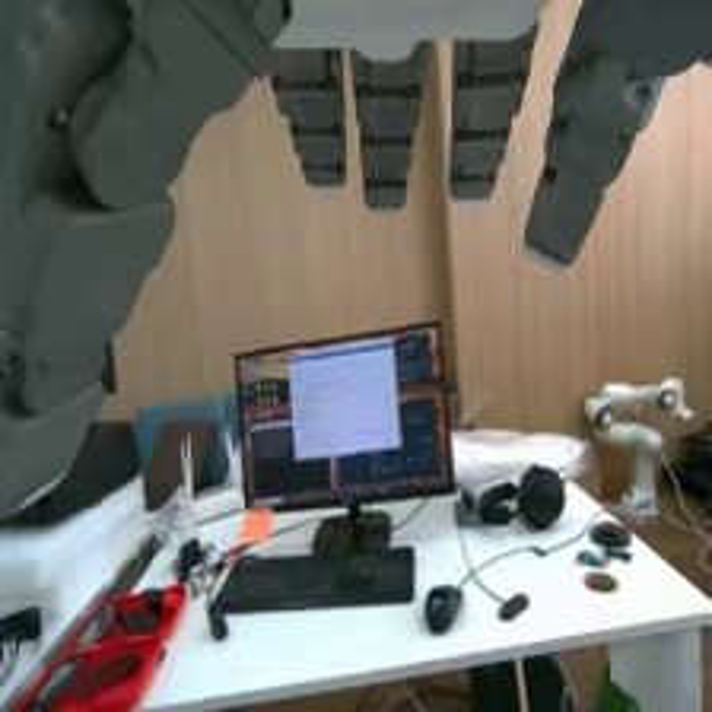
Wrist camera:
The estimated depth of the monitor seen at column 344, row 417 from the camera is 109.6 cm.
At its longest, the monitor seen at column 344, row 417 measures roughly 52.7 cm.
